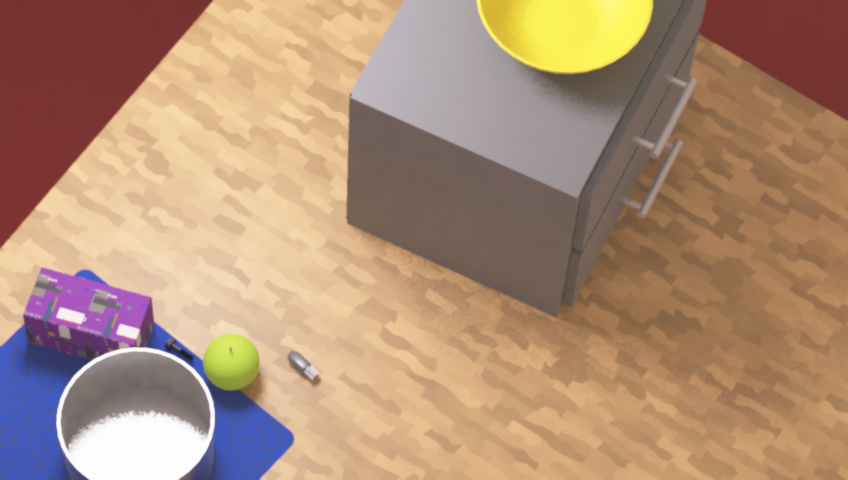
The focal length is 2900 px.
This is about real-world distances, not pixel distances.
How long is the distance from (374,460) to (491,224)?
11.61 inches

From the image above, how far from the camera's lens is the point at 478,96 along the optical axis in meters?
3.133

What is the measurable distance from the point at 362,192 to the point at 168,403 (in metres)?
0.324

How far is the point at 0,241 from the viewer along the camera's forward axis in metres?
4.368

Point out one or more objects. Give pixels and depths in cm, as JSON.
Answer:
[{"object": "plug", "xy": [302, 365], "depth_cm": 327.9}]

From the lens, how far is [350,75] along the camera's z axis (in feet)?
11.400

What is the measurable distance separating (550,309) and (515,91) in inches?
12.10

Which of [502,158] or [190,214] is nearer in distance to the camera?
[502,158]

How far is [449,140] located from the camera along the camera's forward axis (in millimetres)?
3106

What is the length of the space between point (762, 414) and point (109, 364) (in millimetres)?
737

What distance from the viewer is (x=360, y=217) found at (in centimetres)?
335.3

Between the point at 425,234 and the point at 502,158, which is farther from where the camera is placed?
the point at 425,234

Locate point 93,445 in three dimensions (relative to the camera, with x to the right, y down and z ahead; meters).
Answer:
(-0.368, 0.229, 3.236)

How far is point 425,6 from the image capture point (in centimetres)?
318.3

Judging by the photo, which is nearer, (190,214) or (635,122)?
(635,122)

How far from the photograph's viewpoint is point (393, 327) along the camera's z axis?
3.321 metres

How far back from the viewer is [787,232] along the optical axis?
3397 mm

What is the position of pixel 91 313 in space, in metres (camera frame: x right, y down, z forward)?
(-0.370, 0.082, 3.236)
